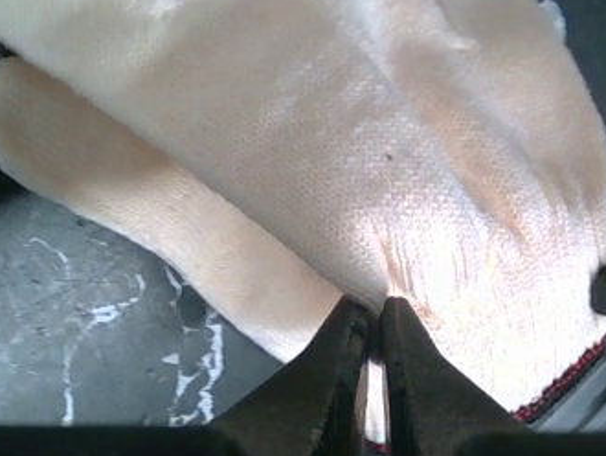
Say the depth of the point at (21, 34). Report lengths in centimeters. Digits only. 14.4
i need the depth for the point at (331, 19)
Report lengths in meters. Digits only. 0.160
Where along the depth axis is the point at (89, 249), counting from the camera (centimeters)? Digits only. 18.3
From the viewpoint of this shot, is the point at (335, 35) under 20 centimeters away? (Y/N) Y
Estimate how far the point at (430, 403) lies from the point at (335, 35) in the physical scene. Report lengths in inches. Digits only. 3.7
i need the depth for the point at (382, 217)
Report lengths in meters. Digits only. 0.138
